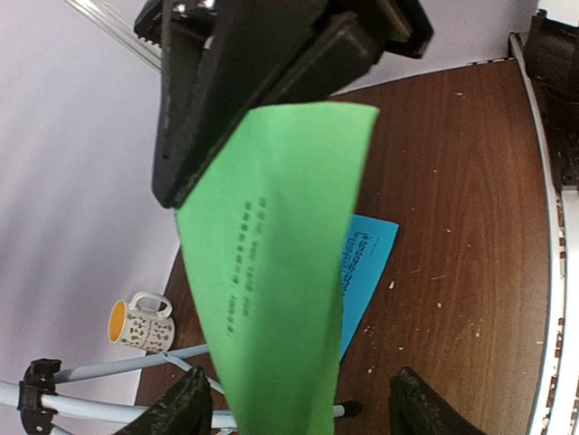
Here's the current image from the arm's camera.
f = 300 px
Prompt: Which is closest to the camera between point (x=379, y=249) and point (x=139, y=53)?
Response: Point (x=379, y=249).

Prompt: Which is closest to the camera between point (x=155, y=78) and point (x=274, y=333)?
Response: Point (x=274, y=333).

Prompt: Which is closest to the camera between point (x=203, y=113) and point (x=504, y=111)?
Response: Point (x=203, y=113).

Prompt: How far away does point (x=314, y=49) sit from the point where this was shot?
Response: Approx. 6.4 centimeters.

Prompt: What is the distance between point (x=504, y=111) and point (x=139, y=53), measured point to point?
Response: Approx. 77.9 centimeters.

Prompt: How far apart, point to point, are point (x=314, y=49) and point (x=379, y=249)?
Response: Approx. 33.6 centimeters.

